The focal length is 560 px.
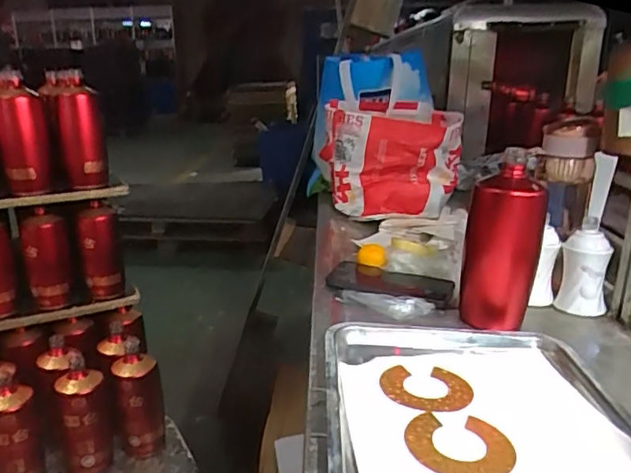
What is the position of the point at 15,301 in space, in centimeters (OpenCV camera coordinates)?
(-57.9, 12.6, 103.7)

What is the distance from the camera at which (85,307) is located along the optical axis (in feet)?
3.490

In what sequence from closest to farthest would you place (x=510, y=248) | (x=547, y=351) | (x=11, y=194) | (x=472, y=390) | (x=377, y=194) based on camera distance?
(x=472, y=390), (x=547, y=351), (x=510, y=248), (x=11, y=194), (x=377, y=194)

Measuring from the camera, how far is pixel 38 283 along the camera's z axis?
1074 millimetres

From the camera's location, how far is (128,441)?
95.5 centimetres

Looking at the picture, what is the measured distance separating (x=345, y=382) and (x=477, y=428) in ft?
0.406

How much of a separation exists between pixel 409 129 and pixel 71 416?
2.541 ft

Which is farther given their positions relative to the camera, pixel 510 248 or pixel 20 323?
pixel 20 323

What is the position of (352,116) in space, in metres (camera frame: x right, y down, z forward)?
(0.071, -0.235, 1.099)

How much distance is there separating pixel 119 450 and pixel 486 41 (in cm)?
151.3

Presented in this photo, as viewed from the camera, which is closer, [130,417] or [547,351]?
[547,351]

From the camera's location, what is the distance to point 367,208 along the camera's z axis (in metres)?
1.227

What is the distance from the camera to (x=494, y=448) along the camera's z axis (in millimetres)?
443

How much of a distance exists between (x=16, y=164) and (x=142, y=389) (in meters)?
0.463

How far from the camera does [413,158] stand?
1084mm

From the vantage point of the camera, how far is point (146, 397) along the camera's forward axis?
0.950m

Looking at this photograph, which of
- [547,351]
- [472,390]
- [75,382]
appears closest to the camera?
[472,390]

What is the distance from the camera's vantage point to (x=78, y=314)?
1066 millimetres

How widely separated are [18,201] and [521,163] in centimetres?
83.3

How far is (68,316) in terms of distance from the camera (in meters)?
1.071

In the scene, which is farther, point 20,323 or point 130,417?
point 20,323

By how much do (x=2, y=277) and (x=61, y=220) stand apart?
0.496ft

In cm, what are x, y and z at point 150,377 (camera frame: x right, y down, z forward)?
(-28.8, 24.5, 94.4)
